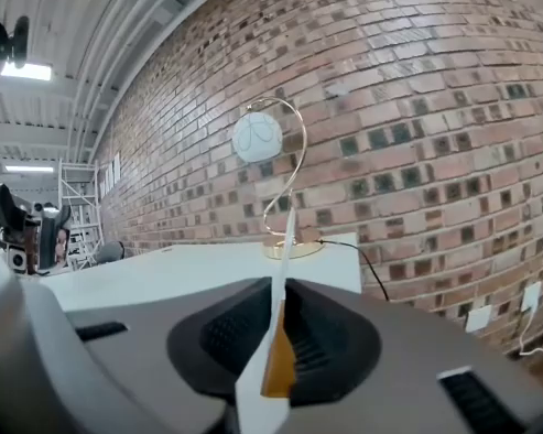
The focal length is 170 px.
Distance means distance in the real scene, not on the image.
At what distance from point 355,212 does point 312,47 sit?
1.818 feet

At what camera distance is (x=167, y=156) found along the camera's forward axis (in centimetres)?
78.5

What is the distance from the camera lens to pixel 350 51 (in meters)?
0.324

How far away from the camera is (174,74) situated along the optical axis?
710mm

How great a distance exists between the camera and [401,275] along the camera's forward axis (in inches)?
15.07

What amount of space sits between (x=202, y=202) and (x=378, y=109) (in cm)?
72.4

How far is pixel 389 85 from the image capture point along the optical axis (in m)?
0.307

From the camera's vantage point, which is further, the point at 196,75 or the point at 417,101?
the point at 196,75

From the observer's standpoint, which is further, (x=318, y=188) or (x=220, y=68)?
(x=220, y=68)

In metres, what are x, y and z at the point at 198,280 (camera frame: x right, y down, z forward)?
(-0.159, 0.142, 0.347)

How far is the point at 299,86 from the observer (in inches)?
16.62

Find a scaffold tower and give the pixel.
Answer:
[75,201]

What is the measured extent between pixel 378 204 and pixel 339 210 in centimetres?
10.5

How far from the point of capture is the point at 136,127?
99.7 centimetres

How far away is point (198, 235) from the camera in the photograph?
0.734 metres

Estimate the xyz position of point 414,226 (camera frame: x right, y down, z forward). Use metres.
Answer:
(0.370, 0.036, 0.352)

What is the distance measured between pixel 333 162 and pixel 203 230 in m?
0.595

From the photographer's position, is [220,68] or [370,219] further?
[220,68]
